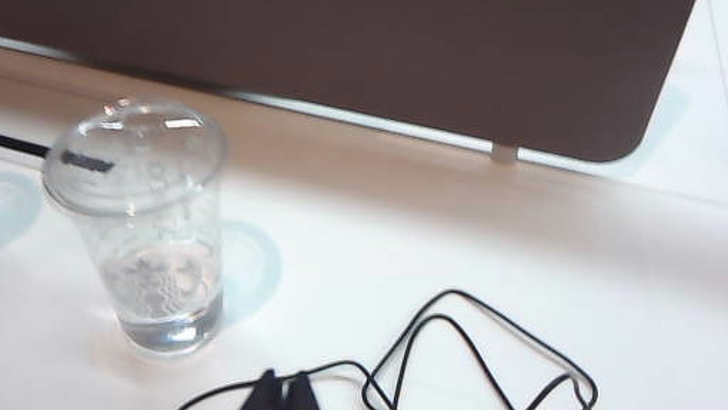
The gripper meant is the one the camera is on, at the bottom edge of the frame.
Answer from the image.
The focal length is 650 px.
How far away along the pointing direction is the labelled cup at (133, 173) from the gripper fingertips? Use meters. 0.218 meters in the pointing direction.
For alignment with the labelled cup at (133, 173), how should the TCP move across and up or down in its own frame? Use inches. Go 4.3 inches left and 4.3 inches down.
